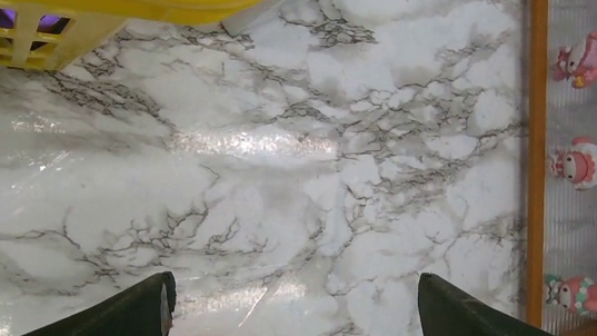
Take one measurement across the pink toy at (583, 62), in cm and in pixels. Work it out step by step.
Real size ≈ 4.5 cm
Endpoints: (575, 45), (593, 82)
Size in pixels = √((593 - 575)² + (82 - 45)²) = 41 px
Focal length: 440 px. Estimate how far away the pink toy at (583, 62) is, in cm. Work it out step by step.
Depth = focal length × real size / size in pixels = 440 × 4.5 / 41 = 48.3 cm
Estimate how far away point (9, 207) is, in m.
0.264
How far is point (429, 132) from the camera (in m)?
0.437
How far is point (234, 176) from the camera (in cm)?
33.6
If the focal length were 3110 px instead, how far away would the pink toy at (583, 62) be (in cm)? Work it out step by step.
Depth = focal length × real size / size in pixels = 3110 × 4.5 / 41 = 341.3 cm
